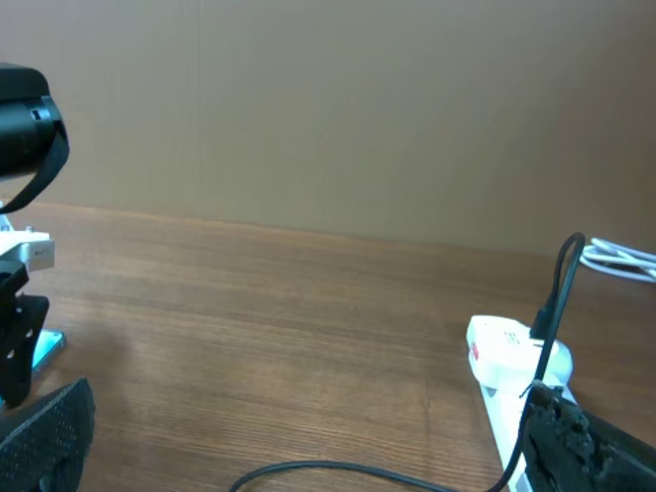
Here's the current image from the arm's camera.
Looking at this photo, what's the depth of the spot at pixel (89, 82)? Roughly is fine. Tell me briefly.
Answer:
Looking through the camera, the spot at pixel (89, 82) is about 0.58 m away.
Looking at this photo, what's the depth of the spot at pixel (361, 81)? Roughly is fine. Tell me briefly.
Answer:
Looking through the camera, the spot at pixel (361, 81) is about 0.55 m away.
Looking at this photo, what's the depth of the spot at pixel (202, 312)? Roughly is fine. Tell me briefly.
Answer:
Looking through the camera, the spot at pixel (202, 312) is about 0.44 m away.
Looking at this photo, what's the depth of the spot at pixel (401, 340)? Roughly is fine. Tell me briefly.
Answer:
Looking through the camera, the spot at pixel (401, 340) is about 0.43 m away.
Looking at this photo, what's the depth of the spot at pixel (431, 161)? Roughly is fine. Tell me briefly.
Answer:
Looking through the camera, the spot at pixel (431, 161) is about 0.59 m away.
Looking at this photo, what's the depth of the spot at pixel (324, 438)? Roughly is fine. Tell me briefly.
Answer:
Looking through the camera, the spot at pixel (324, 438) is about 0.32 m away.
